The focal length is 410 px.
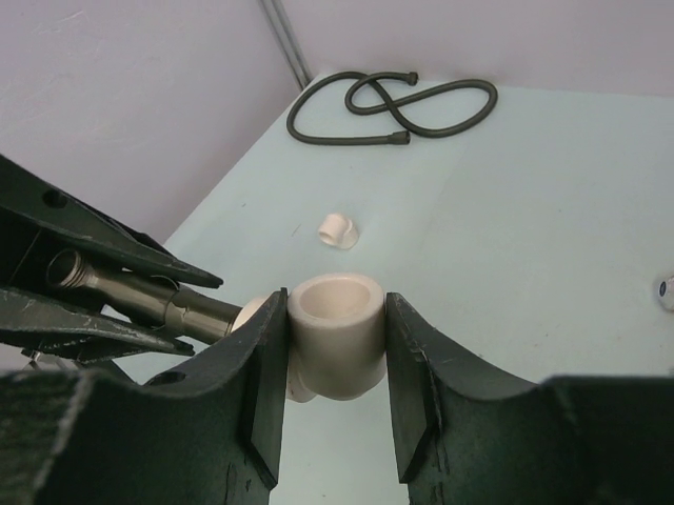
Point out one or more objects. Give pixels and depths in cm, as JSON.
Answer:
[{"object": "faucet", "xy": [147, 300], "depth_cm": 18.0}]

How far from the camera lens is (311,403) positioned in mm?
472

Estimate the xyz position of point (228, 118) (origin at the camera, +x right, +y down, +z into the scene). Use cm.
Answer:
(-22.9, -27.6, 82.7)

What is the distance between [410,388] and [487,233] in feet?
1.547

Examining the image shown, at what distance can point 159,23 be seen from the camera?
67.6 centimetres

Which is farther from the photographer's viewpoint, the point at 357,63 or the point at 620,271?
the point at 357,63

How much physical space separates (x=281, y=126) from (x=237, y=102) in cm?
10.3

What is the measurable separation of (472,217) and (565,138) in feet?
0.591

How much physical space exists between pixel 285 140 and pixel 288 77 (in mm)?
205

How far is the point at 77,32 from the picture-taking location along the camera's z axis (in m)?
0.596

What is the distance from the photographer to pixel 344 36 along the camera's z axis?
791 mm

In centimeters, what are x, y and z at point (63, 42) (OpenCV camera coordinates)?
(-40.1, -30.7, 58.8)

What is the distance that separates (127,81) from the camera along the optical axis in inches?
26.21

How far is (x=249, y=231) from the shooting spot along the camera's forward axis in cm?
68.0

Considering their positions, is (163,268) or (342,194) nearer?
(163,268)

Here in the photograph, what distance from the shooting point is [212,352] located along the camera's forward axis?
0.091 metres

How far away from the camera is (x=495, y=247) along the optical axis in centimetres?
50.7

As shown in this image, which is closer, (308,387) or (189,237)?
(308,387)
